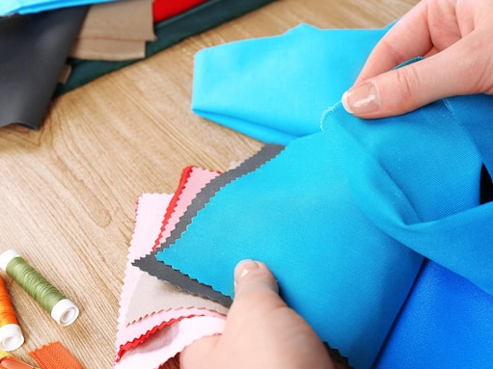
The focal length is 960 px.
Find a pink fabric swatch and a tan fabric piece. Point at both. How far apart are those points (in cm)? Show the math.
Pink fabric swatch: pixel (184, 197), depth ≈ 49.1 cm
Tan fabric piece: pixel (164, 299), depth ≈ 44.2 cm
Gap in the image plane ≈ 4.8 cm
Depth gap = 49.1 - 44.2 = 4.9 cm
Straight-line distance = √(gap in the image plane² + depth gap²) = √(4.8² + 4.9²) = 6.9 cm
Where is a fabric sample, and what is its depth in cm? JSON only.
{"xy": [300, 248], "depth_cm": 42.5}
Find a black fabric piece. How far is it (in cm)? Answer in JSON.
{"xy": [186, 219], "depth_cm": 46.7}
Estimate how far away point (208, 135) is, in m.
0.551
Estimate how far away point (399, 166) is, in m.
0.424
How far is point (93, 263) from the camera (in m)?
0.482
